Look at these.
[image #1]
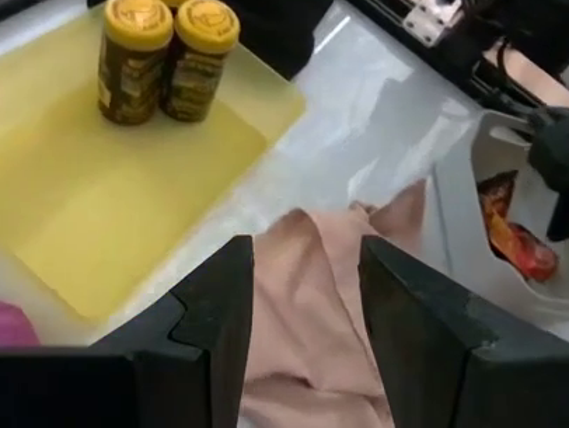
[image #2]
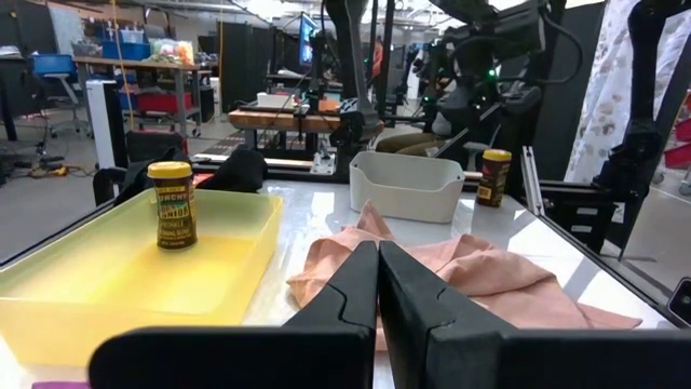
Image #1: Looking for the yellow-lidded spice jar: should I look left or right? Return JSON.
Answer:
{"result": "left"}
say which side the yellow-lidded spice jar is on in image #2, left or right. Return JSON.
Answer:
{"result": "left"}
